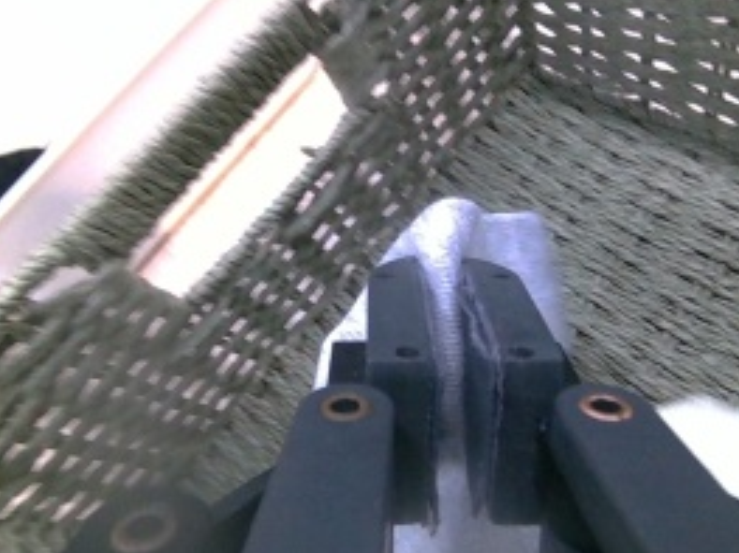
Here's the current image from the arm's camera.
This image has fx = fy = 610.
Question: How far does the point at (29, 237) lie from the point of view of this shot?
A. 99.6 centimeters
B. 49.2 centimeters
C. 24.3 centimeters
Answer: C. 24.3 centimeters

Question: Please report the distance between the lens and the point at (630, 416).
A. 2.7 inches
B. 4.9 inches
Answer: A. 2.7 inches

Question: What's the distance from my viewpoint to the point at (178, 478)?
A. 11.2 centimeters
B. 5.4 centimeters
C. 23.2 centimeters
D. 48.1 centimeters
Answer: C. 23.2 centimeters

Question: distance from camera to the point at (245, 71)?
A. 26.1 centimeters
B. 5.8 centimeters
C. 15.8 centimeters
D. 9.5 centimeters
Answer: C. 15.8 centimeters

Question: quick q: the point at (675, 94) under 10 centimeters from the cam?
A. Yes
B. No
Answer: B. No

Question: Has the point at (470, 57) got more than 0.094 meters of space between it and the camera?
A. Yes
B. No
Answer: A. Yes

